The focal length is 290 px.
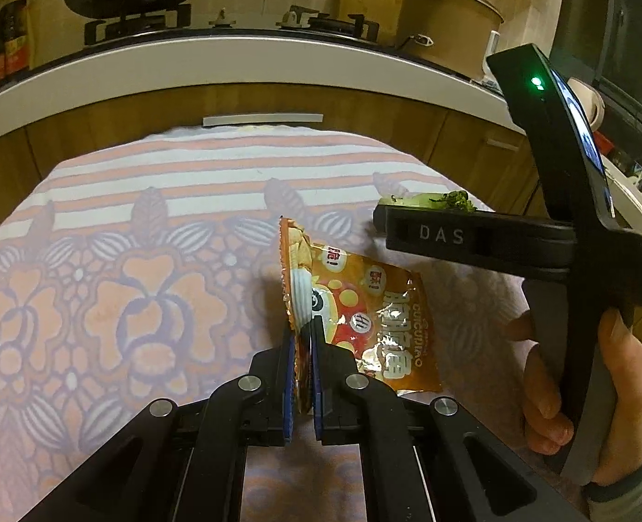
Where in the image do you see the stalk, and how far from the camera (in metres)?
(443, 197), 0.202 metres

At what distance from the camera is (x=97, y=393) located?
90 millimetres

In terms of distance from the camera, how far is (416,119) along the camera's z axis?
1.227 ft

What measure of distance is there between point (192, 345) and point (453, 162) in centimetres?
52.3

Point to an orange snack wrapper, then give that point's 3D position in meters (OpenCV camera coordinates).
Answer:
[351, 315], at (0.015, 0.027, 0.140)

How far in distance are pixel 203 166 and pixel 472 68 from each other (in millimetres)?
653

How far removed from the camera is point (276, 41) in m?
0.220

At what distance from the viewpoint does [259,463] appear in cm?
9.3

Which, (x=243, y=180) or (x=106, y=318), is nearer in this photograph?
(x=106, y=318)

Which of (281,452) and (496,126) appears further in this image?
(496,126)

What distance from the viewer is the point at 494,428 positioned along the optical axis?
11.7cm

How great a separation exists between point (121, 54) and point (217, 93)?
0.381ft

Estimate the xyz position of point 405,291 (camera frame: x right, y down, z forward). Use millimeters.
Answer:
(48, 17, 156)

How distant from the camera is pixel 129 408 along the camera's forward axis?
0.092m

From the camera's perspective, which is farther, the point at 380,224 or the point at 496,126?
the point at 496,126

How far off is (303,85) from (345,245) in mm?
211

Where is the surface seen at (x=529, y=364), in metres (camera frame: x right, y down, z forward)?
(0.109, 0.054, 0.111)

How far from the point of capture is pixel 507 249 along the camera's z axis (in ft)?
0.274

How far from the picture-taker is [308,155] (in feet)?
0.842
